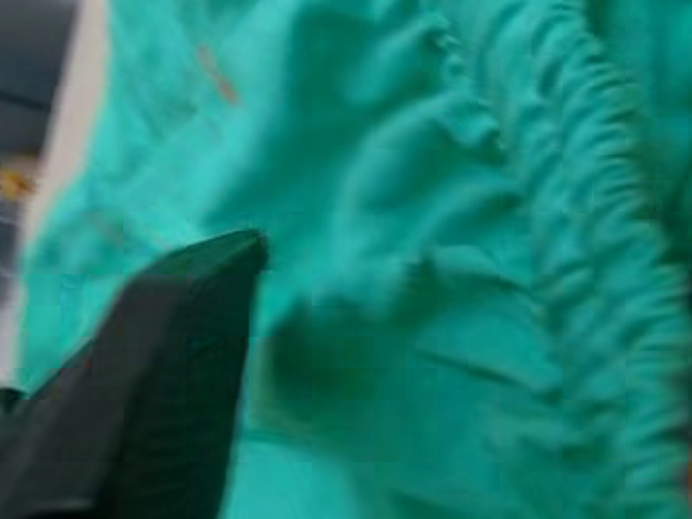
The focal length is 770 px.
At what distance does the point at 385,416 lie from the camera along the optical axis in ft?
0.312

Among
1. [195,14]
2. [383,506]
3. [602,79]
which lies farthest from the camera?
[195,14]

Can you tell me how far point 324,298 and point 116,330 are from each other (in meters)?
0.028

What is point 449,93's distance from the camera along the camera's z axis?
87 millimetres

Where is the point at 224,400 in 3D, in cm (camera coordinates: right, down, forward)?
(-1.3, 1.5, 8.6)

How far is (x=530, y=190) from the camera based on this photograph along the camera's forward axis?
0.249 ft

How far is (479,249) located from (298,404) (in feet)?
0.114

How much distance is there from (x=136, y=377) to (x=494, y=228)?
0.124 feet

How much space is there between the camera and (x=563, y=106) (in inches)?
2.78

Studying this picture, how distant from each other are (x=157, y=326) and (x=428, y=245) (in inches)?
1.16

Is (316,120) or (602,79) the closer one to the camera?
(602,79)

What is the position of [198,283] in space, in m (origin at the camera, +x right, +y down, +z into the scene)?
(-0.015, 0.002, 0.082)

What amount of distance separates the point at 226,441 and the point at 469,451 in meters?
0.026

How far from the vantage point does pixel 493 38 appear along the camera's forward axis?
0.261ft

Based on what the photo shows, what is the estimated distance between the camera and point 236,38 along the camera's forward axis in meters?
0.118

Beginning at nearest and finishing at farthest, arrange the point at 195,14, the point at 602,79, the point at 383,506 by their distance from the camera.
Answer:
1. the point at 602,79
2. the point at 383,506
3. the point at 195,14

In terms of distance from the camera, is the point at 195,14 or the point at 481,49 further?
the point at 195,14

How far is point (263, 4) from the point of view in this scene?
0.110m

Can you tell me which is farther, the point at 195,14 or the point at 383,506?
the point at 195,14

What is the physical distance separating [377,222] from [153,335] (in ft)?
0.099

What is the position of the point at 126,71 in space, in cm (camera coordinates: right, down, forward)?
(-4.8, -4.1, 17.1)

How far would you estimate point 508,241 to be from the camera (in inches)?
3.15

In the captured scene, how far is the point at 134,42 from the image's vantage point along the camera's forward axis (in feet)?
0.531
